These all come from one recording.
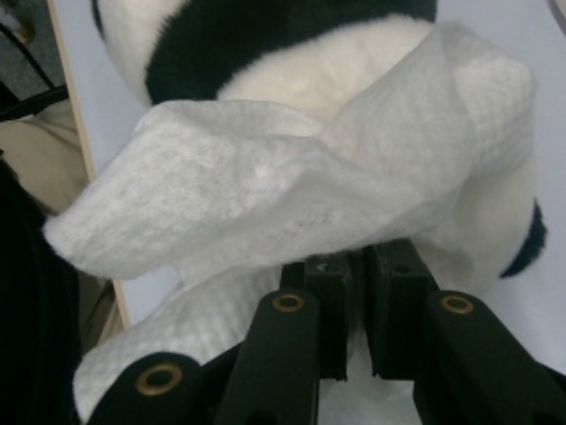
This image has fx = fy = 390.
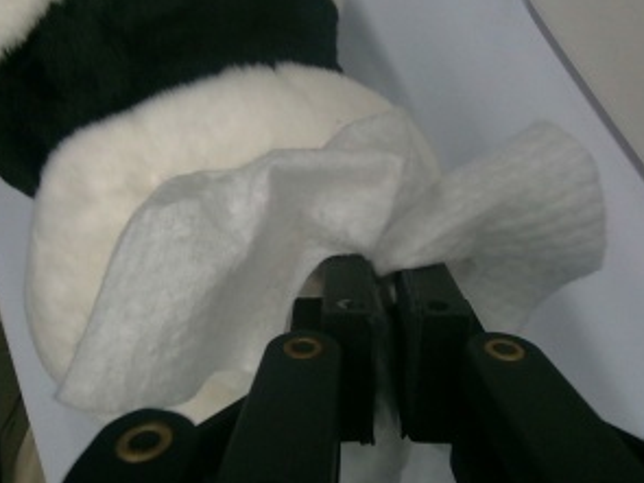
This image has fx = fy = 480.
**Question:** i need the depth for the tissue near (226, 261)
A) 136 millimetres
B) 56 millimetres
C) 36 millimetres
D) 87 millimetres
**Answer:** D)

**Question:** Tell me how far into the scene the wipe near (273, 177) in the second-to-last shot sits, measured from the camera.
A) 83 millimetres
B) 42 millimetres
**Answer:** A)

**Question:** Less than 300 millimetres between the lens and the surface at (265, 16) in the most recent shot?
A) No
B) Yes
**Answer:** B)

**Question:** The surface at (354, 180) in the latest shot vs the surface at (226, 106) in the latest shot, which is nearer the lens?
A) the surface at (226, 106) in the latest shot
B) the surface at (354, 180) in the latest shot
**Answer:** B)

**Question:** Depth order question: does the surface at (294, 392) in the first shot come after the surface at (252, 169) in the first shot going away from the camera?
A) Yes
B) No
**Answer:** B)

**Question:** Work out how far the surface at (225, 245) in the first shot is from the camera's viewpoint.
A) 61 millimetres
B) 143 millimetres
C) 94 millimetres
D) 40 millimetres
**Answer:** C)

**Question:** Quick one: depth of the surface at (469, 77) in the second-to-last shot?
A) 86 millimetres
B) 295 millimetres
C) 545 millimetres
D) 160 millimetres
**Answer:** A)

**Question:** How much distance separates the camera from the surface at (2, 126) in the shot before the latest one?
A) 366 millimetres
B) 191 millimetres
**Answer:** A)

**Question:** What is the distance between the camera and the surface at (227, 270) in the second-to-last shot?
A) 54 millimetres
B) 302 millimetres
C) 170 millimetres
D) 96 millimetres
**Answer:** D)

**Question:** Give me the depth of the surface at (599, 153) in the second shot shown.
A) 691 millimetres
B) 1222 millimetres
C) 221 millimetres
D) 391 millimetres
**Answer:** C)

